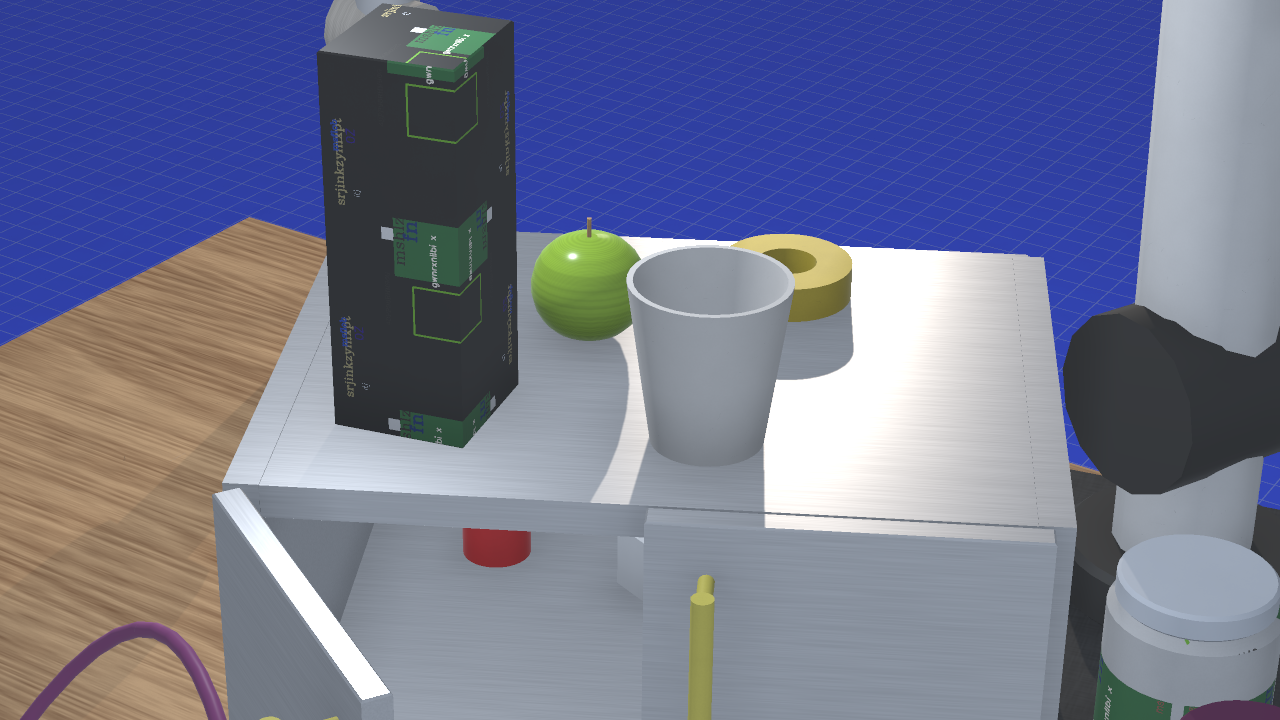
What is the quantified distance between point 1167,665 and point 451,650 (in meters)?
0.383

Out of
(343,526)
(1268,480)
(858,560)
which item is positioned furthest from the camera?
(1268,480)

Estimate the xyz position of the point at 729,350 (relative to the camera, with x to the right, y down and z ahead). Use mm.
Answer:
(41, -4, 1186)

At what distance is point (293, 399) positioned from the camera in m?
1.278

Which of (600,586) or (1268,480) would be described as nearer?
(600,586)

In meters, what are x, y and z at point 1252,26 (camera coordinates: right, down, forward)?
(0.309, -0.168, 1.306)

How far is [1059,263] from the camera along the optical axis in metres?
3.937

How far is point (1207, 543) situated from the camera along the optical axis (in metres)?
1.334

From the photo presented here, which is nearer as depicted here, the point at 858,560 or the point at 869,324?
the point at 858,560

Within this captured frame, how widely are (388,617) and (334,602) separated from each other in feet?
0.124

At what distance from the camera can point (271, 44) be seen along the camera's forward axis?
473.9cm

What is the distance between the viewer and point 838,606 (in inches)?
46.84

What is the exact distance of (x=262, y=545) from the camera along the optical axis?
45.55 inches

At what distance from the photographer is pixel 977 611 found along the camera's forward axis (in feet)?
3.886

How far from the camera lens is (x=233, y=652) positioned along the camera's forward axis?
4.008ft

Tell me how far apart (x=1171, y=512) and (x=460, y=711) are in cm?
40.9

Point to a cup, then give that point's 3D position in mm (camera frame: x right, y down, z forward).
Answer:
[709, 355], at (32, -2, 1187)

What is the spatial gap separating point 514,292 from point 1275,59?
0.405 m
